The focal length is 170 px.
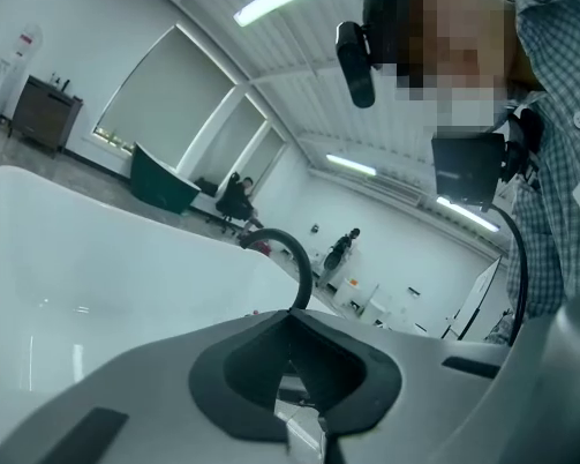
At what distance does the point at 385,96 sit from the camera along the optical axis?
5.860 feet

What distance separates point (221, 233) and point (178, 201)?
994 millimetres

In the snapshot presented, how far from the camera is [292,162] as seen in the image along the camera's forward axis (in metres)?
4.405

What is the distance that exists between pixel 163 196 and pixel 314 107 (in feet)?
10.027

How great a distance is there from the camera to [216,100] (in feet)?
8.506

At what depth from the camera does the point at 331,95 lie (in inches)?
90.54

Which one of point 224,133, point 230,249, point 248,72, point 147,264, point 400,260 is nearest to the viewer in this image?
point 147,264

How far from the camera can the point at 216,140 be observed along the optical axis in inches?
116.82

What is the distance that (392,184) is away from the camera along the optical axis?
3412mm

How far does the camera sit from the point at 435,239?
11.001 ft

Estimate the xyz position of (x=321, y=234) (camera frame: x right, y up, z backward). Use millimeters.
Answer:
(845, -81, -4670)

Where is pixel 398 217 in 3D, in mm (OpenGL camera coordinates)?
(2626, 324, -3836)

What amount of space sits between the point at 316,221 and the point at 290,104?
2.989 meters

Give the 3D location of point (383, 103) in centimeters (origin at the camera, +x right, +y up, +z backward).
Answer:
(133.6, 179.0, -192.3)

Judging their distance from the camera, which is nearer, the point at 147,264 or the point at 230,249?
the point at 147,264

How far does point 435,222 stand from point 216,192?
15.624ft

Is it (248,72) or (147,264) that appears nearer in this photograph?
(147,264)

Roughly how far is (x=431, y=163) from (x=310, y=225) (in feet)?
10.626

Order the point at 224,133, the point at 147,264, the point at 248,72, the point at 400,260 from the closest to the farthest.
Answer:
the point at 147,264 < the point at 248,72 < the point at 224,133 < the point at 400,260

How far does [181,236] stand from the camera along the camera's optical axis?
75.4 cm

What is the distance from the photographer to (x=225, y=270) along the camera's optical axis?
3.483ft

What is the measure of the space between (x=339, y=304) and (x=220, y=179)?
369.9 cm

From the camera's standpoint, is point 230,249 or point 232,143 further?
point 232,143
